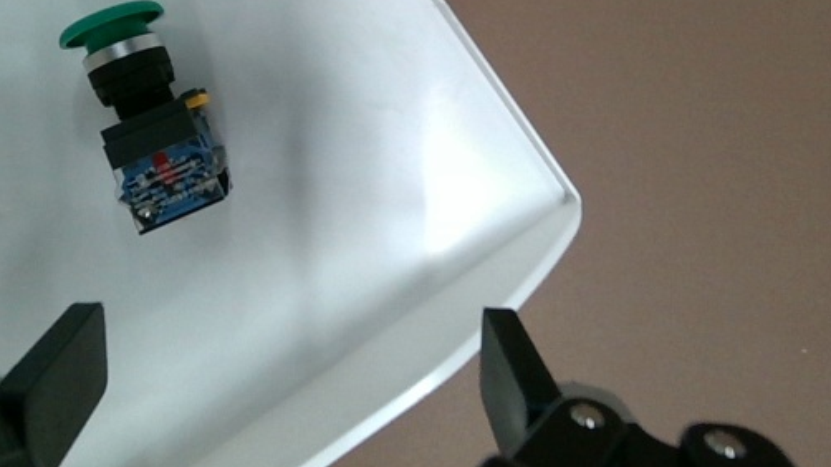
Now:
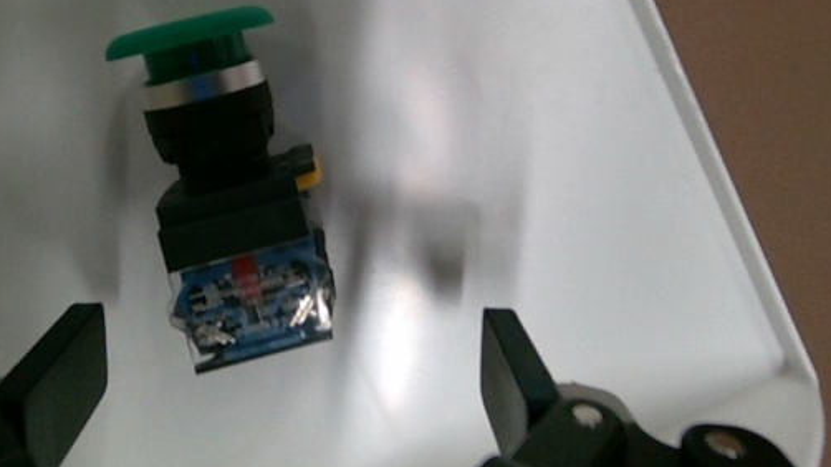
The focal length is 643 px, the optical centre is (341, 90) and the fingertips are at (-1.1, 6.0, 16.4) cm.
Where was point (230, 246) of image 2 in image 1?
[149, 148]
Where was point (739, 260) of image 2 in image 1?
[516, 126]
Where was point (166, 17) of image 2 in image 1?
[92, 11]
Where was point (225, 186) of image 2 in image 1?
[142, 111]
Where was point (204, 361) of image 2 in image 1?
[143, 226]
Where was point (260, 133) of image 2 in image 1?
[159, 75]
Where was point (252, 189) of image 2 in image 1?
[158, 110]
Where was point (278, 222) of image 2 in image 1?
[177, 128]
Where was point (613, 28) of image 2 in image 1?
out of view
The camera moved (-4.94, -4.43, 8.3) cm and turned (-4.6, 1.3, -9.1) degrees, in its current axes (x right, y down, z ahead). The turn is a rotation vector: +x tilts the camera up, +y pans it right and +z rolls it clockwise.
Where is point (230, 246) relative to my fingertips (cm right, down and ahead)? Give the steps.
Match in image 1: (149, 148)
Lens distortion: small
With the camera's turn undone = (149, 148) rotated by (4.6, -1.3, 9.1) degrees = (131, 64)
Disparity in y = 64 - 246 = -182 px
Pixels from centre = 64 - 90 = -26 px
Depth = (focal length * move down - pixels from centre * move ahead) / disparity = (643 * (-4.43) - (-26) * 8.3) / (-182) = (-2848.49 - (-215.8)) / (-182) = -2632.69 / (-182) = 14.5 cm
Right of the camera = (x - centre x) * depth / focal length = (230 - 341) * 14.5 / 643 = -2.5 cm
Down from the camera = (y - centre y) * depth / focal length = (246 - 90) * 14.5 / 643 = 3.5 cm
From the fingertips = (right, down, depth) - fingertips = (-2.5, 3.5, 14.5) - (-1.1, 6.0, 16.4) = (-1.4, -2.5, -1.9) cm
Between the fingers? no
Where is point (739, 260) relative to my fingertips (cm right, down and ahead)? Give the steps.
Match in image 1: (516, 126)
Lens distortion: small
With the camera's turn undone = (516, 126) rotated by (4.6, -1.3, 9.1) degrees = (496, 100)
Disparity in x = 496 - 739 = -243 px
Pixels from centre = 496 - 341 = 155 px
Depth = (focal length * move right - pixels from centre * move ahead) / disparity = (643 * (-4.94) - 155 * 8.3) / (-243) = (-3176.42 - 1286.5) / (-243) = -4462.92 / (-243) = 18.4 cm
Right of the camera = (x - centre x) * depth / focal length = (739 - 341) * 18.4 / 643 = 11.4 cm
Down from the camera = (y - centre y) * depth / focal length = (260 - 90) * 18.4 / 643 = 4.9 cm
From the fingertips = (right, down, depth) - fingertips = (11.4, 4.9, 18.4) - (-1.1, 6.0, 16.4) = (12.5, -1.1, 2.0) cm
Between the fingers? no
